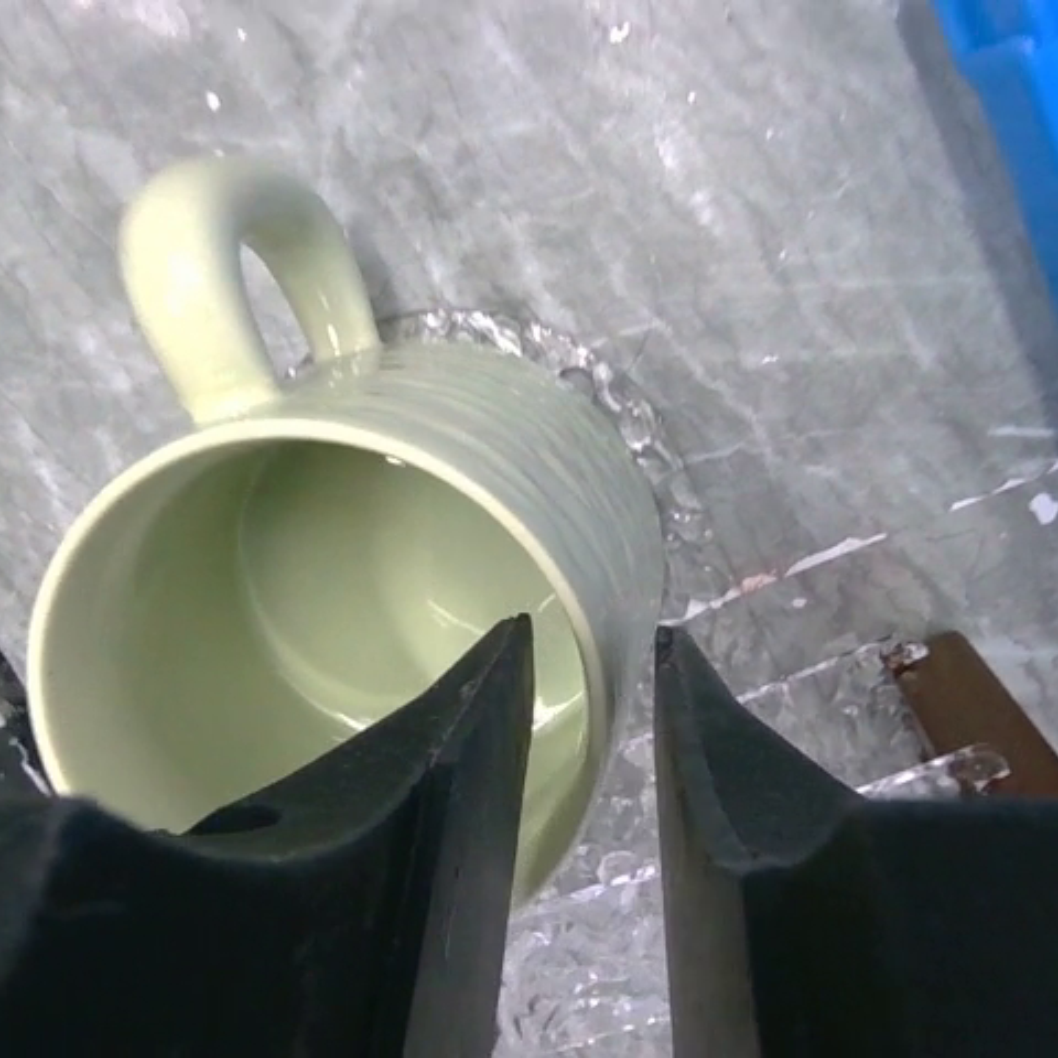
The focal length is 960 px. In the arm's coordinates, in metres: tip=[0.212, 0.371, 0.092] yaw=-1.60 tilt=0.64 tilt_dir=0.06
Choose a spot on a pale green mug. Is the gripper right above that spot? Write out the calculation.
Pale green mug: pixel (384, 505)
Spot straight below the gripper: (588, 644)
Error right in the picture ~ -0.054 m
Error up in the picture ~ 0.006 m
Picture right, in the arm's axes = (cos(yaw), sin(yaw)) = (cos(-1.60), sin(-1.60)) = (-0.029, -1.000)
Picture up, in the arm's axes = (-sin(yaw), cos(yaw)) = (1.000, -0.029)
Move = error right * picture right + error up * picture up = -0.054 * (-0.029, -1.000) + 0.006 * (1.000, -0.029) = (0.008, 0.054) m
New position = tip + move = (0.212, 0.371) + (0.008, 0.054) = (0.220, 0.425) m
Distance to move = sqrt(0.008**2 + 0.054**2) = 0.055 m
Lined up (within 0.02 m)? 0.055 >= 0.02, so no
